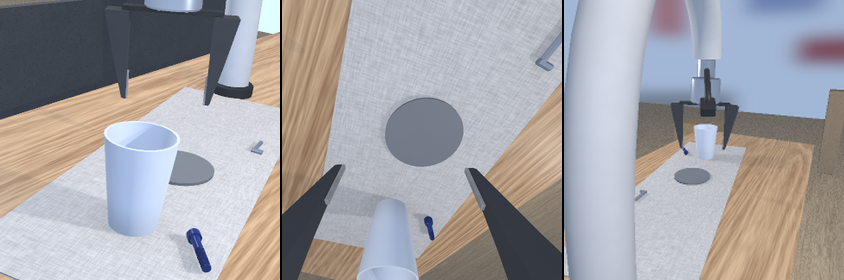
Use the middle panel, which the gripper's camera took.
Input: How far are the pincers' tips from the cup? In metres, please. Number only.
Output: 0.134
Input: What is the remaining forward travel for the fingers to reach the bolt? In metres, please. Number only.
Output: 0.081
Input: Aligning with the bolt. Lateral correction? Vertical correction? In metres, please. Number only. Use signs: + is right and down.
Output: [0.050, 0.203]
